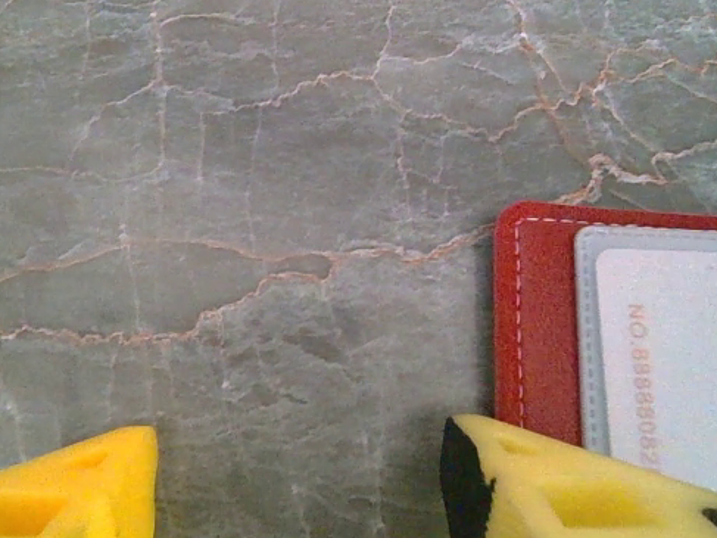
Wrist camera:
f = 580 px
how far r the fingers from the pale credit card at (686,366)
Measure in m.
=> 0.063 metres.
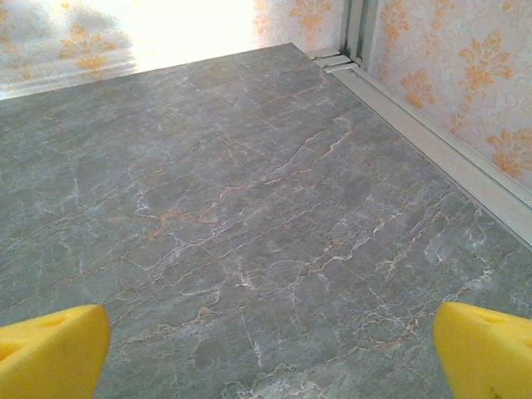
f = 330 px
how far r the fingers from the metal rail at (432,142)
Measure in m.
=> 0.276 metres.
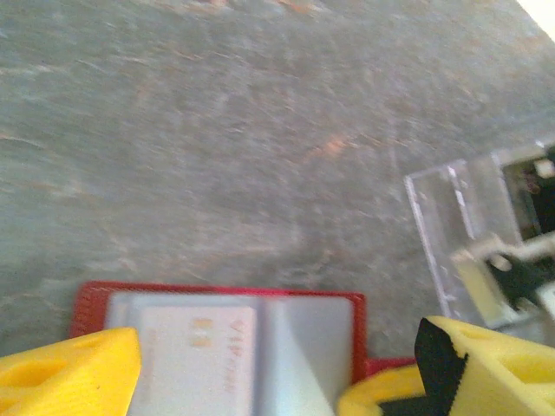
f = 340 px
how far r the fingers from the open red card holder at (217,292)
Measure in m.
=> 0.079 metres.
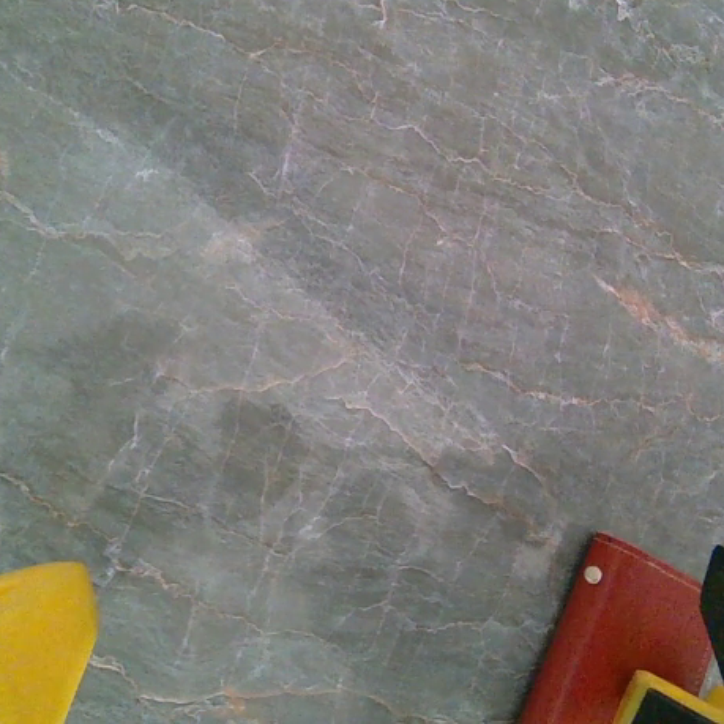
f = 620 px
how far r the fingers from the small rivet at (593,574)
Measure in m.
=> 0.169 metres.
